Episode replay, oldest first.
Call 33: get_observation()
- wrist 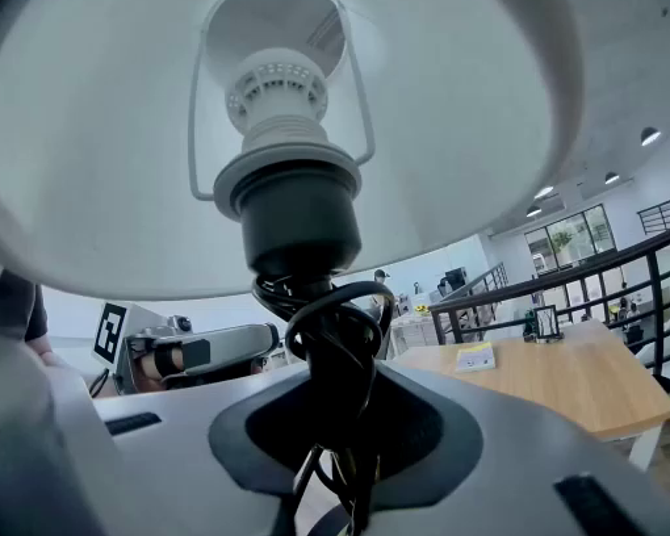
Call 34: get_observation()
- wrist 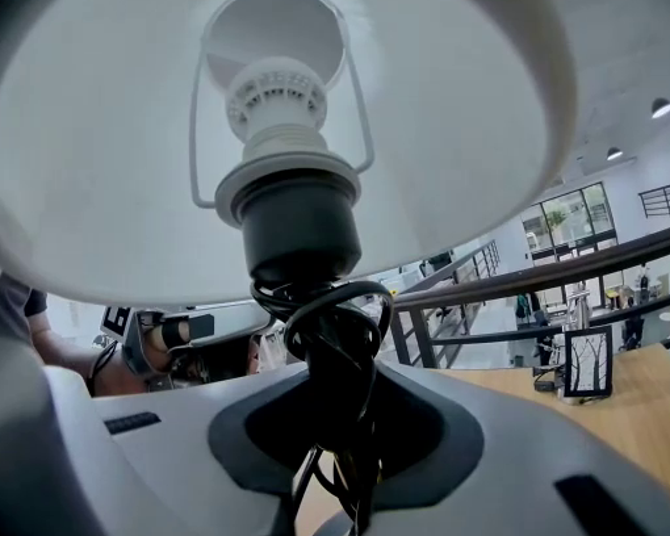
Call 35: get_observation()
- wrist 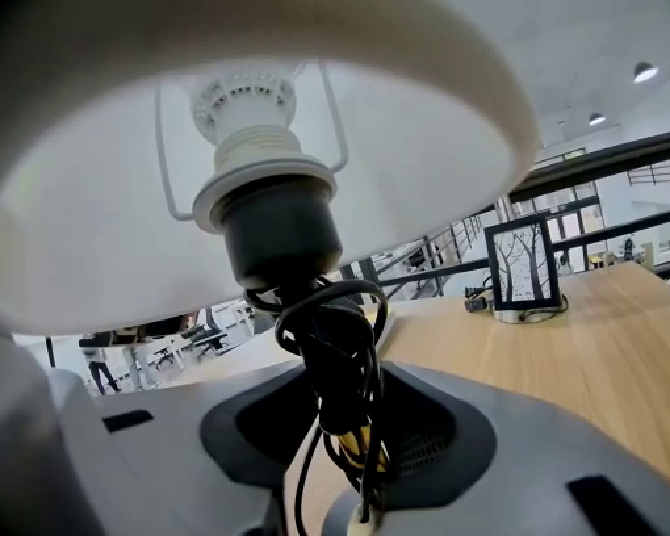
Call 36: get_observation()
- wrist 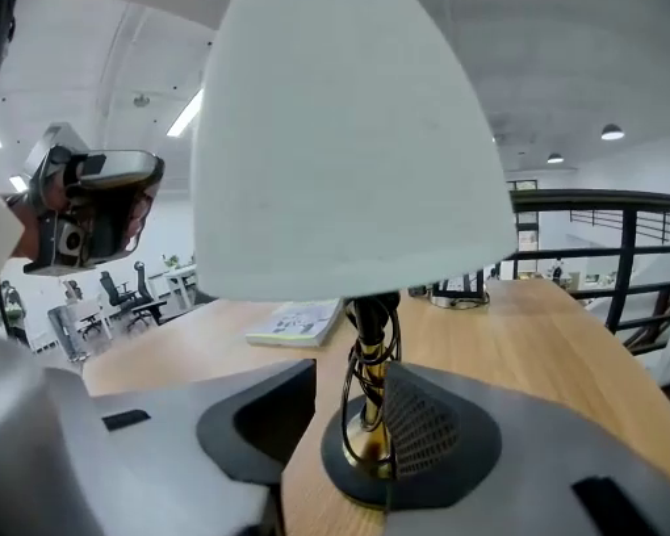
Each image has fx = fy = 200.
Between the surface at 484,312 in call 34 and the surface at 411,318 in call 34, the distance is 89.4 inches.
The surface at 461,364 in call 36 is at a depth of 9.9 inches.
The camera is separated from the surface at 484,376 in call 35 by 8.1 inches.
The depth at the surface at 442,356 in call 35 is 11.3 inches.
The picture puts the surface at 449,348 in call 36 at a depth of 11.5 inches.
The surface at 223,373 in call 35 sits 21.5 inches from the camera.
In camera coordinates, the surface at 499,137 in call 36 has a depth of 139.9 inches.
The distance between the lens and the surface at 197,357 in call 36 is 15.7 inches.
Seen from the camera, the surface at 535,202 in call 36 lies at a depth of 18.6 inches.
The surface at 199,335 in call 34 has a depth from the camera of 6.3 inches.
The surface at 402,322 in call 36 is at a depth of 16.0 inches.
